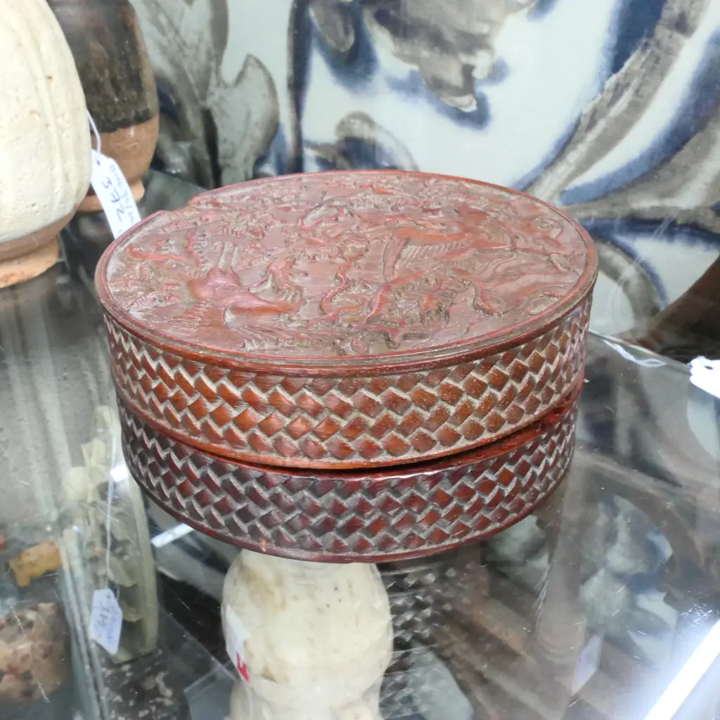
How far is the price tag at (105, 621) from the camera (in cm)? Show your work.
Edges: (109, 587), (104, 649)
Physical span ≈ 2.4 cm
Apparent span = √((109 − 104)² + (649 − 587)²) = 62 px
Focal length ≈ 970 px
Distance = focal length × physical span / apparent span = 970 × 2.4 / 62 = 37.5 cm
